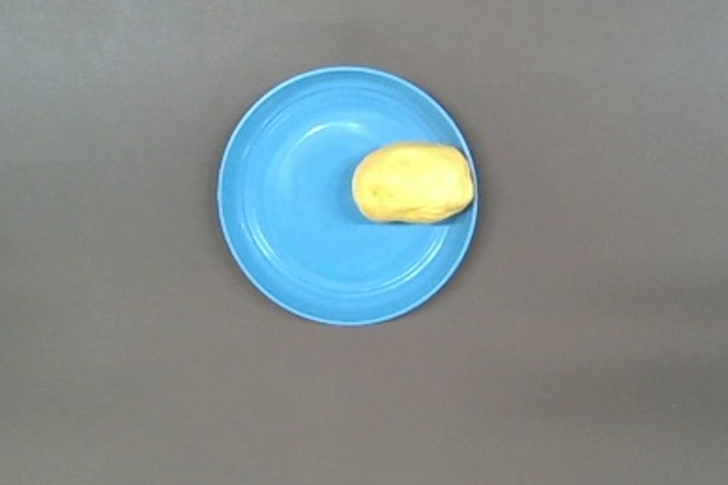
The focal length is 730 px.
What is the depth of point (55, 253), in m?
0.591
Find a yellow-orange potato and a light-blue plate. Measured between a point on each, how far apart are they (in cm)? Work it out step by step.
Yellow-orange potato: pixel (414, 182), depth ≈ 53.1 cm
Light-blue plate: pixel (300, 221), depth ≈ 57.6 cm
Difference across the image ≈ 9.4 cm
Depth difference = 57.6 - 53.1 = 4.5 cm
Distance = √(difference across the image² + depth difference²) = √(9.4² + 4.5²) = 10.4 cm
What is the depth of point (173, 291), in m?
0.595
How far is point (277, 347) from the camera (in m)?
0.603
